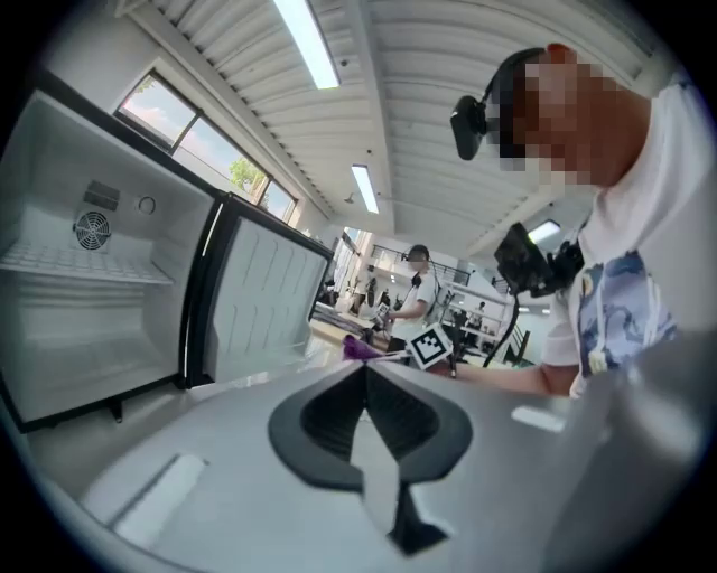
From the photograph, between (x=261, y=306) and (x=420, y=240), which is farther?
(x=420, y=240)

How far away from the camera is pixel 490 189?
1.655m

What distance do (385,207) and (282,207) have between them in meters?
2.085

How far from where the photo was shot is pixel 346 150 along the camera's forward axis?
6.291ft

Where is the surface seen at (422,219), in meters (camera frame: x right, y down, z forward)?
(1.215, -1.207, 3.085)

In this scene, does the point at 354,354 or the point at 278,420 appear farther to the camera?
the point at 354,354

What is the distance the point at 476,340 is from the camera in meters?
3.271

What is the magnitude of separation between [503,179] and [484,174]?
0.776ft

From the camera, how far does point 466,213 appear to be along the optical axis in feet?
7.630

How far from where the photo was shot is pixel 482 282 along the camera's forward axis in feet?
12.237

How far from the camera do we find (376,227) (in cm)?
382.3

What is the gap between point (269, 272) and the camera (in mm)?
386

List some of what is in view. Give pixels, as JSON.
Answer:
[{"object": "fridge", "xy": [91, 302]}]

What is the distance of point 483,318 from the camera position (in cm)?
348.5

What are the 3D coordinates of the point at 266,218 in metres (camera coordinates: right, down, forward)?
(-0.206, -0.137, 0.328)

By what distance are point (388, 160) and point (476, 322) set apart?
3.858 m

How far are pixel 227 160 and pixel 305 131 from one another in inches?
48.02

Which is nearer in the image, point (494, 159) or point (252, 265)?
point (252, 265)
